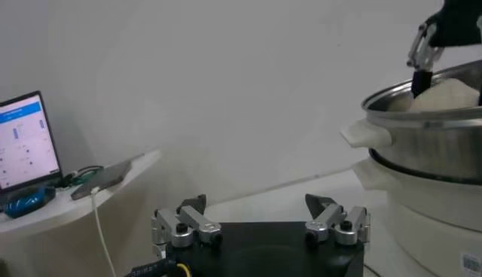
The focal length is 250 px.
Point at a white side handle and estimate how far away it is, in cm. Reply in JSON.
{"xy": [364, 135], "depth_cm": 31.0}
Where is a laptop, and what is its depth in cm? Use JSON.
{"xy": [31, 170], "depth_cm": 67.6}
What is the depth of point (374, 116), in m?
0.310
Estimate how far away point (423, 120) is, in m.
0.243
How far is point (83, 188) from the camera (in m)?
0.423
